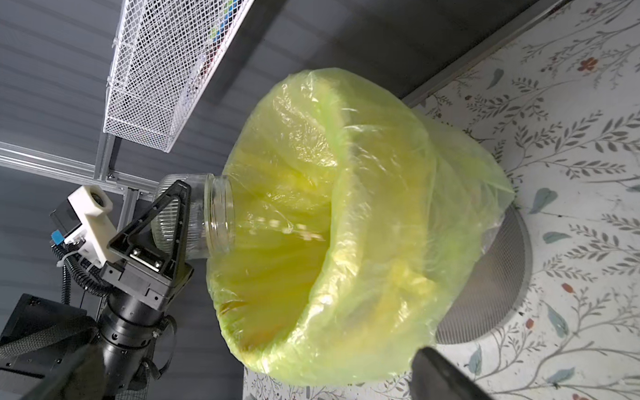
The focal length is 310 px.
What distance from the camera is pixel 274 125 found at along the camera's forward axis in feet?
1.176

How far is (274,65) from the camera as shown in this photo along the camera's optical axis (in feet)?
1.673

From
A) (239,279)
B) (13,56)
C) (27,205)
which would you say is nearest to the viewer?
(239,279)

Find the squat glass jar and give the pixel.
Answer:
(216, 217)

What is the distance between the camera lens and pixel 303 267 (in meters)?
0.402

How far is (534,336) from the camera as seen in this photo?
15.05 inches

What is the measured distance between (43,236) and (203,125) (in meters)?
0.484

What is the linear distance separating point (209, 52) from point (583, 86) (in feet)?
1.330

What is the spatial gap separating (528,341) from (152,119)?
52.4 centimetres

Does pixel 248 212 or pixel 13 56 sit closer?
pixel 248 212

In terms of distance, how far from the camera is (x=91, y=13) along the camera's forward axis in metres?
0.392

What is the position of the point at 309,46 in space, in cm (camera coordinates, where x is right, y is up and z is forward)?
(-2.0, 22.1, 48.3)

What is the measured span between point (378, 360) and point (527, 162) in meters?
0.295

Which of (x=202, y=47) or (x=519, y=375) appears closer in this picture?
(x=519, y=375)

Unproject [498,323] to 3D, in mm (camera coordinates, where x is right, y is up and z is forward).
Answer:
(194, -129, 406)

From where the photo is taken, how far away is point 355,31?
469 millimetres

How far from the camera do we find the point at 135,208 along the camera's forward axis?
0.820m

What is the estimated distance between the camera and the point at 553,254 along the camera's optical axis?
0.383m
